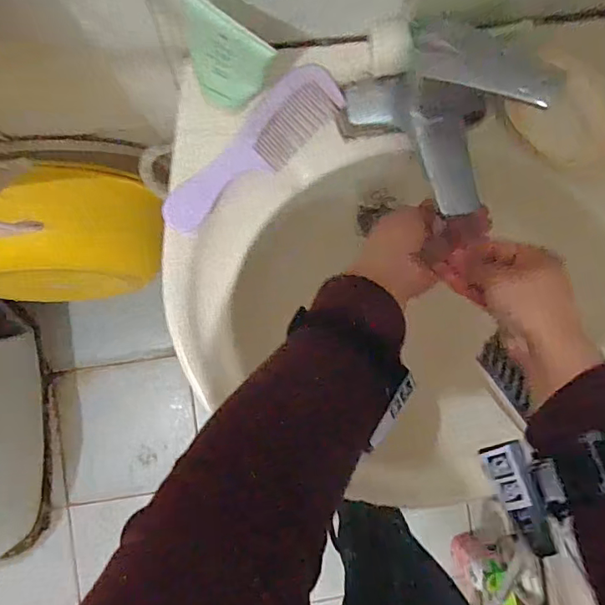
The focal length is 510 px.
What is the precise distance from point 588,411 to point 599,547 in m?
0.079

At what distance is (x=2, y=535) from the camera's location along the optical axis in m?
1.058

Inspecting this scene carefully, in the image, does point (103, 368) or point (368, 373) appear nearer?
point (368, 373)

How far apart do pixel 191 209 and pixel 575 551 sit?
14.36 inches

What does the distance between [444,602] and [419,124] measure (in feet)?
1.119

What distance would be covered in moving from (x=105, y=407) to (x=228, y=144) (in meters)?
0.955

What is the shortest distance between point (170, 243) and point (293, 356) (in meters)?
0.161

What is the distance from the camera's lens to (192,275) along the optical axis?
438 mm

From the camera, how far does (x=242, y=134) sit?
0.434 meters

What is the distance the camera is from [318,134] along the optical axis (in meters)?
0.454

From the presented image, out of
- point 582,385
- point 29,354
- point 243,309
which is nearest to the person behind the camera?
point 582,385

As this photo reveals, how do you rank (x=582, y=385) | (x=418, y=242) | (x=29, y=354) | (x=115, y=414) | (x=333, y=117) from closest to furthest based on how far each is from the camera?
(x=582, y=385), (x=418, y=242), (x=333, y=117), (x=29, y=354), (x=115, y=414)

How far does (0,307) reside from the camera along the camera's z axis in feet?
3.403

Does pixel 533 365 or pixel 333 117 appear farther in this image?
pixel 333 117

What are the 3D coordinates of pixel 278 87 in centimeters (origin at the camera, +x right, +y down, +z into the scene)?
(-2.1, -18.5, 43.3)

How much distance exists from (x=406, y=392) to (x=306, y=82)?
274 millimetres

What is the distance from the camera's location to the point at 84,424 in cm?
117.4

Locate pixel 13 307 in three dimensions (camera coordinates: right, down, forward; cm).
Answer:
(-61.4, 1.1, 106.9)

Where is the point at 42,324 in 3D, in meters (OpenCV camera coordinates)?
(-0.581, 0.049, 1.122)

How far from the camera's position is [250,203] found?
450 millimetres

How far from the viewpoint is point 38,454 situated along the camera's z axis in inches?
44.11

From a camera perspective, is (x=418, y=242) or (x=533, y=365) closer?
(x=533, y=365)

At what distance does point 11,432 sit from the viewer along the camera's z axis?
1073 millimetres
